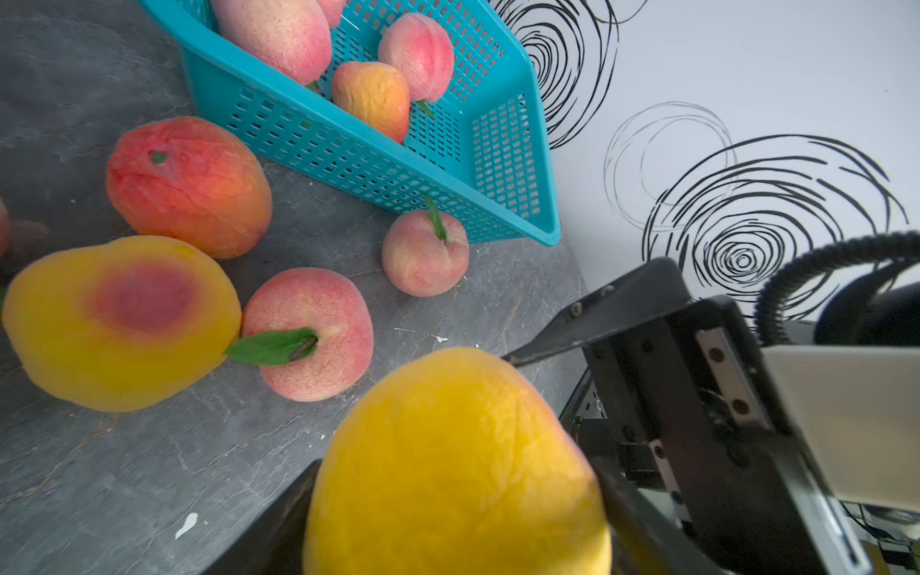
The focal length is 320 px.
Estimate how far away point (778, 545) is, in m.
0.112
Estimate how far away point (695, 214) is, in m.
0.558
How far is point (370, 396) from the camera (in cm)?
8.2
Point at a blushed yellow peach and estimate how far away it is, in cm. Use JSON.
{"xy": [118, 324], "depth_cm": 12.6}
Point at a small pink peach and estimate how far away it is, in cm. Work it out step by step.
Pixel: (425, 255)
Edges: (381, 249), (469, 258)
Apparent size = √((469 - 381)² + (258 - 249)²) = 88 px
Physical size ≈ 7.6 cm
Distance from the camera = focal length × physical size / apparent size = 320 × 7.6 / 88 = 27.6 cm
